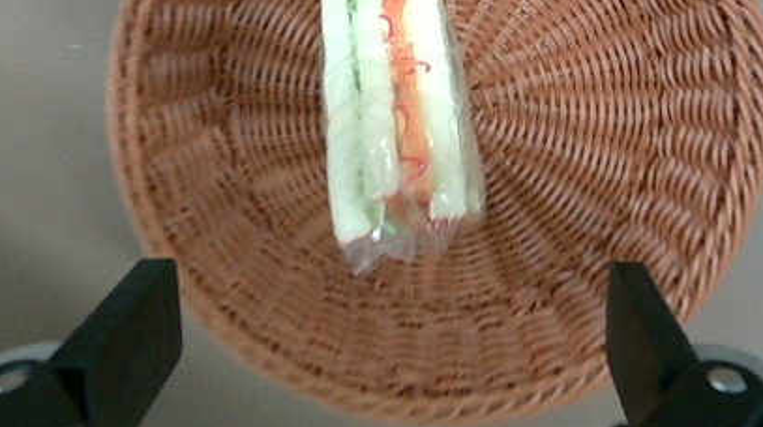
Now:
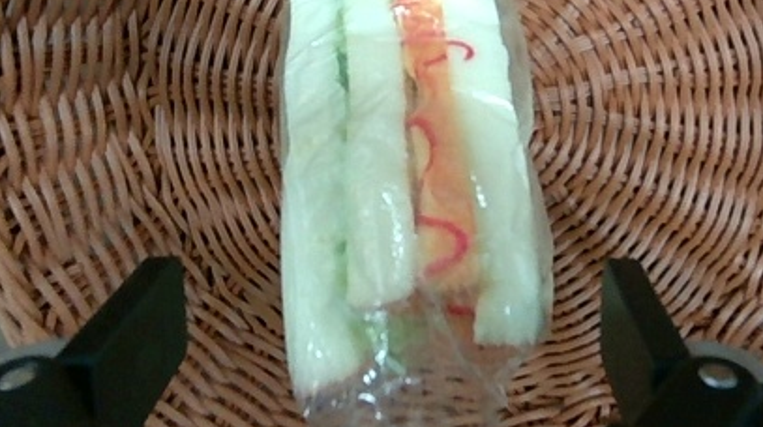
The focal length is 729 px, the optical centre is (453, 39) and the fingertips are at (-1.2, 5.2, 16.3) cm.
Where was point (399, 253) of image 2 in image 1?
[389, 169]
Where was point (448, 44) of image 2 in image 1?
[416, 63]
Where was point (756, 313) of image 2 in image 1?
[634, 233]
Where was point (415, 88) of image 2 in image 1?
[398, 89]
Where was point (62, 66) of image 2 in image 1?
[176, 83]
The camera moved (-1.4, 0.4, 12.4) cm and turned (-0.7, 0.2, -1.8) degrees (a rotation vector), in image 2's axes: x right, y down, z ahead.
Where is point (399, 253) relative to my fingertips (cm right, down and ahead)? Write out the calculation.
Match in image 1: (389, 169)
Lens distortion: small
Corrected for the turn = (389, 169) rotated by (0.7, -0.2, 1.8) degrees = (383, 158)
Shift in y = 158 - 253 = -95 px
Pixels from centre = 158 - 39 = 119 px
Depth = (focal length * move down - pixels from centre * move ahead) / shift = (729 * 0.4 - 119 * 12.4) / (-95) = (291.6 - 1475.6) / (-95) = -1184 / (-95) = 12.5 cm
Right of the camera = (x - centre x) * depth / focal length = (399 - 453) * 12.5 / 729 = -0.9 cm
Down from the camera = (y - centre y) * depth / focal length = (253 - 39) * 12.5 / 729 = 3.7 cm
Offset = (right, down, depth) - fingertips = (-0.9, 3.7, 12.5) - (-1.2, 5.2, 16.3) = (0.3, -1.5, -3.8) cm
Between the fingers? no
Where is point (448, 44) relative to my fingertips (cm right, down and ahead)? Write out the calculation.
Match in image 1: (416, 63)
Lens distortion: small
Corrected for the turn = (416, 63) rotated by (0.7, -0.2, 1.8) degrees = (413, 53)
Shift in x = 413 - 448 = -35 px
Pixels from centre = 413 - 453 = -40 px
Depth = (focal length * move right - pixels from centre * move ahead) / shift = (729 * (-1.4) - (-40) * 12.4) / (-35) = (-1020.6 - (-496)) / (-35) = -524.6 / (-35) = 15.0 cm
Right of the camera = (x - centre x) * depth / focal length = (448 - 453) * 15.0 / 729 = -0.1 cm
Down from the camera = (y - centre y) * depth / focal length = (44 - 39) * 15.0 / 729 = 0.1 cm
Offset = (right, down, depth) - fingertips = (-0.1, 0.1, 15.0) - (-1.2, 5.2, 16.3) = (1.1, -5.1, -1.3) cm
Between the fingers? no
